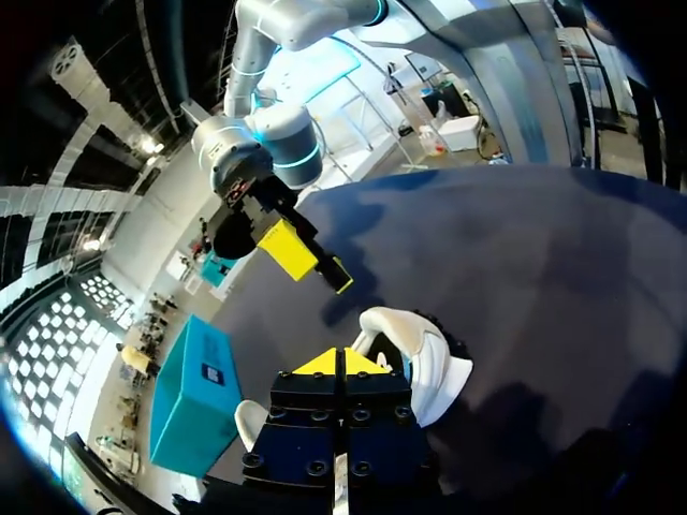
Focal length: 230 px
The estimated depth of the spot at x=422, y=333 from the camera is 15.3 cm.
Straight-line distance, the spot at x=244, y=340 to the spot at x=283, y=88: 188.8 cm.
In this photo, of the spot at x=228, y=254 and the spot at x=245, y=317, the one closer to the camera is the spot at x=228, y=254.
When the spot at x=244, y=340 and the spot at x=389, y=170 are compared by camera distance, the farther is the spot at x=389, y=170.
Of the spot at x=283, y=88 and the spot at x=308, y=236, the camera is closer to the spot at x=308, y=236.
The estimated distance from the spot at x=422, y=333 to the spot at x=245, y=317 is 59.2 cm.
